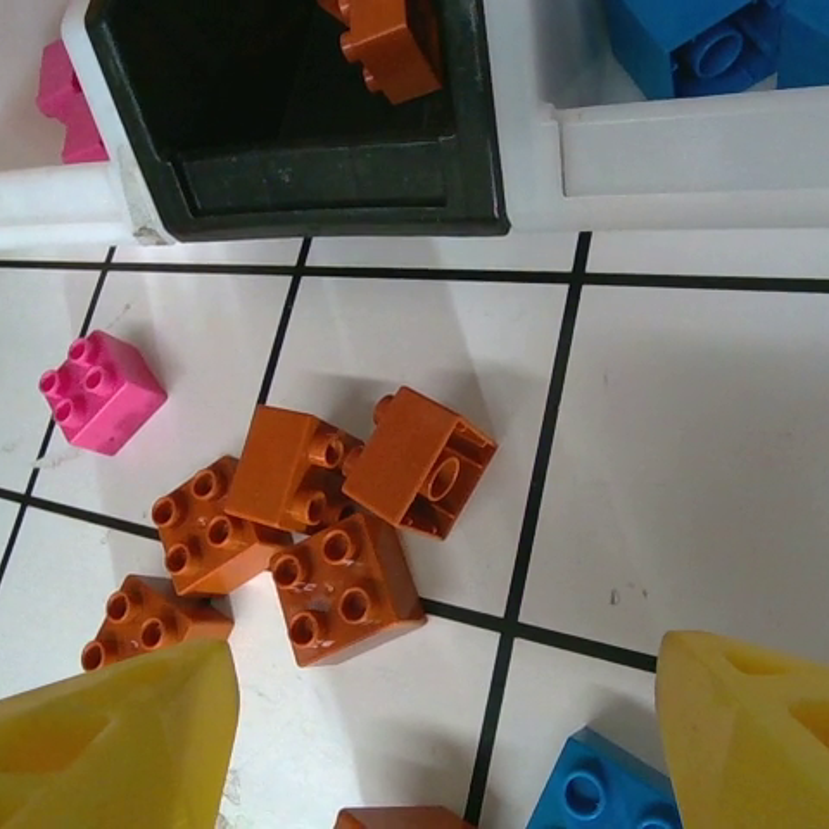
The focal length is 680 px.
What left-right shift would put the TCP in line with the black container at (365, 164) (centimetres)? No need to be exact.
left: 2 cm
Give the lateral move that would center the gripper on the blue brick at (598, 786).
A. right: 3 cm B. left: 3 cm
A.
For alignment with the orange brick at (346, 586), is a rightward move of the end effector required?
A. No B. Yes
A.
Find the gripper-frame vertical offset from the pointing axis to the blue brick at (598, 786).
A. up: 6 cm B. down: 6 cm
B.
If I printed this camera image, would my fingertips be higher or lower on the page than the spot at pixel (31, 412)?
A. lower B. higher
A.
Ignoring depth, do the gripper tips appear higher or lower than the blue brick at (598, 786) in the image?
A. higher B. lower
A.
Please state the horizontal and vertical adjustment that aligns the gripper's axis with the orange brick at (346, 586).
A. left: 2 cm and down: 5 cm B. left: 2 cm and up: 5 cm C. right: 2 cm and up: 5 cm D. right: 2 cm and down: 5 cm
A.
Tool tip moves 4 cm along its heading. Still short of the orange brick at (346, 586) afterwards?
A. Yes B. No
A.
